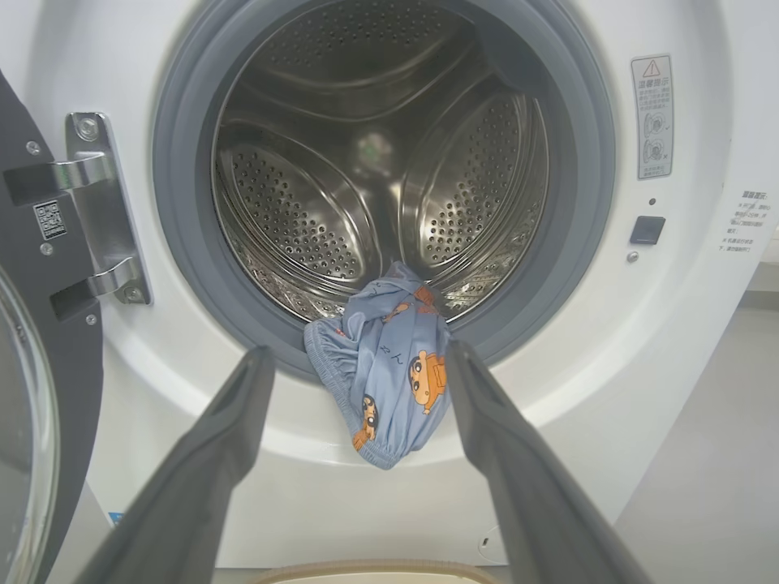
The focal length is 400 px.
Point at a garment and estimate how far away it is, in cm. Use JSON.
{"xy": [376, 347], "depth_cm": 33.8}
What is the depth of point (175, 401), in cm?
33.8
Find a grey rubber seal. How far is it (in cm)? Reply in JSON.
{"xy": [235, 23], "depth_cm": 22.2}
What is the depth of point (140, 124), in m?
0.249
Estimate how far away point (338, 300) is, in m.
0.413
